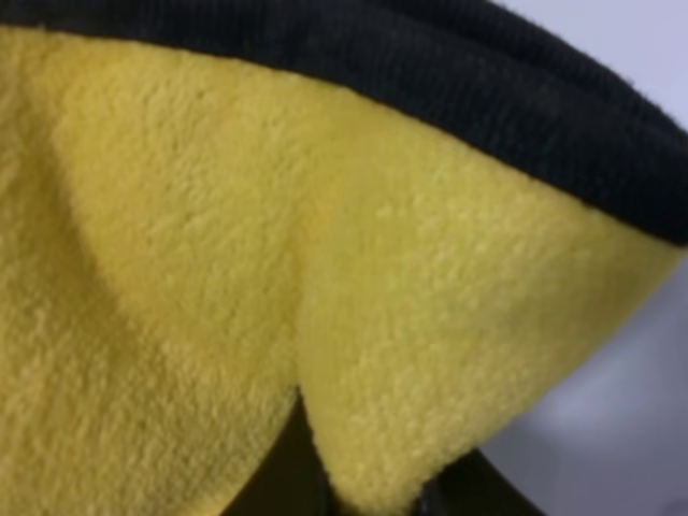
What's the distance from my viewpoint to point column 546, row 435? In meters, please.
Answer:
0.123 m
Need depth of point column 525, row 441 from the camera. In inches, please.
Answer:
4.9 in
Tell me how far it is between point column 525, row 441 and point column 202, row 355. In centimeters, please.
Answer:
6.3 cm
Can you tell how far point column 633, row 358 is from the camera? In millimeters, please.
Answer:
116 mm
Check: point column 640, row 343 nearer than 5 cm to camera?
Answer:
No
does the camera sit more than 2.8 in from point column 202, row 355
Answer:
Yes
